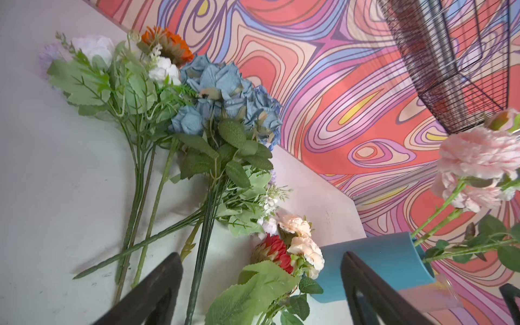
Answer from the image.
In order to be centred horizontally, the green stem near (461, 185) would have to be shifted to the left.
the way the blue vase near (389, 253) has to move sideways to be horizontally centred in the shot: left.
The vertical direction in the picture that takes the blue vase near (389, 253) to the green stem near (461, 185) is up.
